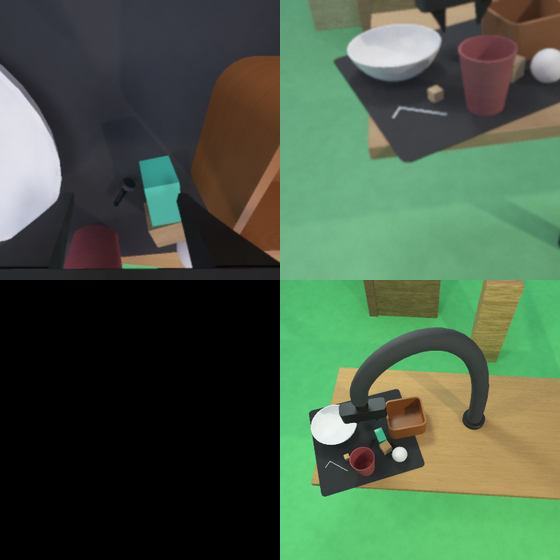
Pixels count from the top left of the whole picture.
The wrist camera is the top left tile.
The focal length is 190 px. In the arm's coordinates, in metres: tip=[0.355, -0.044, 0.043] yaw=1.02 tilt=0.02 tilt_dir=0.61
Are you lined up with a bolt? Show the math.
Bolt: pixel (127, 187)
Spot straight below the gripper: (121, 139)
Error right in the image ≈ 0.007 m
Error up in the image ≈ -0.047 m
Image right, in the arm's axes = (cos(yaw), sin(yaw)) = (cos(1.02), sin(1.02)) = (0.523, 0.852)
Image up, in the arm's axes = (-sin(yaw), cos(yaw)) = (-0.852, 0.523)
Move = error right × image right + error up × image up = 0.007 × (0.523, 0.852) + (-0.047) × (-0.852, 0.523) = (0.044, -0.019) m
New position = tip + move = (0.355, -0.044) + (0.044, -0.019) = (0.399, -0.063) m
Distance to move = √(0.044² + (-0.019)²) = 0.048 m
Lined up (within 0.02 m)? 0.048 ≥ 0.02, so no
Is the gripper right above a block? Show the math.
Block: pixel (161, 189)
Spot straight below the gripper: (121, 139)
Error right in the image ≈ 0.033 m
Error up in the image ≈ -0.028 m
Image right, in the arm's axes = (cos(yaw), sin(yaw)) = (cos(1.02), sin(1.02)) = (0.523, 0.852)
Image up, in the arm's axes = (-sin(yaw), cos(yaw)) = (-0.852, 0.523)
Move = error right × image right + error up × image up = 0.033 × (0.523, 0.852) + (-0.028) × (-0.852, 0.523) = (0.041, 0.013) m
New position = tip + move = (0.355, -0.044) + (0.041, 0.013) = (0.396, -0.031) m
Distance to move = √(0.041² + 0.013²) = 0.043 m
Lined up (within 0.02 m)? 0.043 ≥ 0.02, so no
